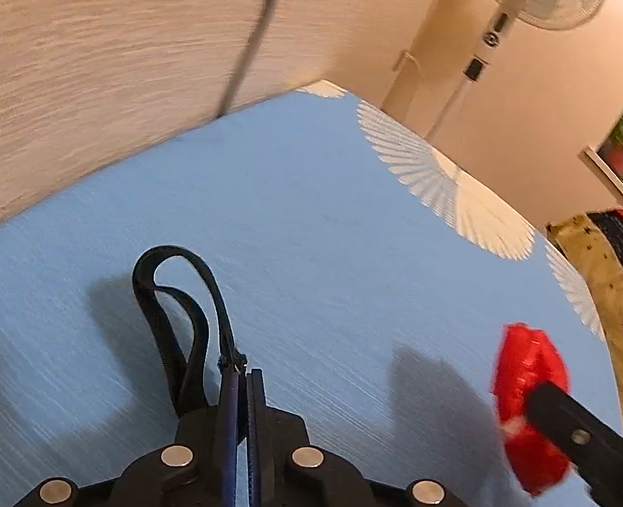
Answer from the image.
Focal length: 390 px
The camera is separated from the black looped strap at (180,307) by 154mm.
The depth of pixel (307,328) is 184mm.
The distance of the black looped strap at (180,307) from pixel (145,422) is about 52mm.
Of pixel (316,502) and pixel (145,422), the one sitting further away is pixel (145,422).
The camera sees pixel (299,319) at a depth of 186mm.
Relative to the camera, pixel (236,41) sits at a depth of 238mm.
